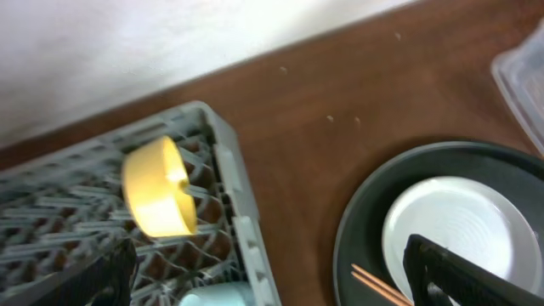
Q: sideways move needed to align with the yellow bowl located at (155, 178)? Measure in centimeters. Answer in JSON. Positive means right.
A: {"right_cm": -13.0}
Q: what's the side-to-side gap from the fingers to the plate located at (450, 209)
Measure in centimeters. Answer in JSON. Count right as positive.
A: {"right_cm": 25.6}
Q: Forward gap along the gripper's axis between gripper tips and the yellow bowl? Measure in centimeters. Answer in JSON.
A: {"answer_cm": 19.3}
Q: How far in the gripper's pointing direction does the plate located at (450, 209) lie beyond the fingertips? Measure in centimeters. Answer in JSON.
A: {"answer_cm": 24.8}
